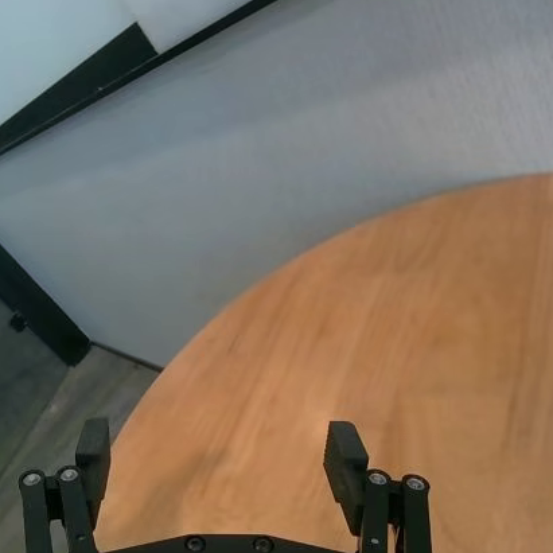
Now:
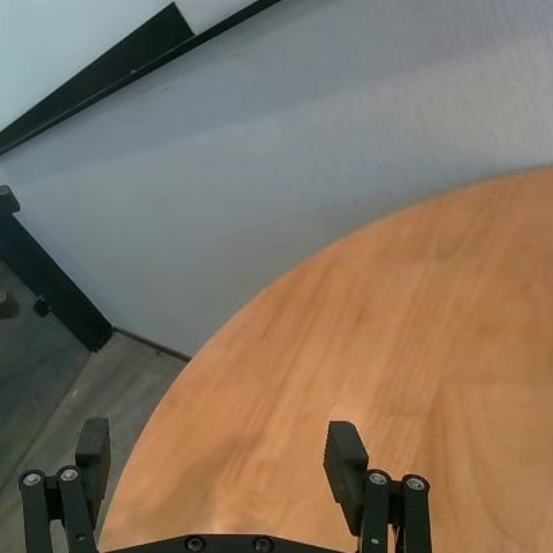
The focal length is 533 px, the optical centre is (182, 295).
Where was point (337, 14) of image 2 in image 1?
[293, 34]
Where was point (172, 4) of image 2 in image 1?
[135, 24]
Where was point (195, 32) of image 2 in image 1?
[159, 51]
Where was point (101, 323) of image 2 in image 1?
[78, 337]
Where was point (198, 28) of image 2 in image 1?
[161, 48]
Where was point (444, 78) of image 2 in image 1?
[397, 96]
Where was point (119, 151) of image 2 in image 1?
[89, 166]
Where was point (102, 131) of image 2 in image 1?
[73, 147]
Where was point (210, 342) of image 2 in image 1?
[178, 357]
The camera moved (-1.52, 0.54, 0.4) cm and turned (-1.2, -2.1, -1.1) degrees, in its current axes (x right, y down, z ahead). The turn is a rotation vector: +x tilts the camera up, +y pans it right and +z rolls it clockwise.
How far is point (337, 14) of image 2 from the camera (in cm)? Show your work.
Same point in image 1: (293, 34)
Lens distortion: small
Without the rotation = (293, 34) rotated by (1.2, 2.1, 1.1) degrees = (320, 20)
Disparity in x = 320 - 337 = -17 px
Pixels from centre = 320 - 182 = 138 px
Depth = (focal length * move right - pixels from centre * move ahead) / disparity = (533 * (-1.52) - 138 * 0.4) / (-17) = (-810.16 - 55.2) / (-17) = -865.36 / (-17) = 50.9 cm
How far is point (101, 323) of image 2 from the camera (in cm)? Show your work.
Same point in image 1: (78, 337)
Lens distortion: small
Without the rotation = (78, 337) rotated by (1.2, 2.1, 1.1) degrees = (98, 324)
Disparity in x = 98 - 101 = -3 px, too small to triangulate
Depth by eye ~ 259.4 cm
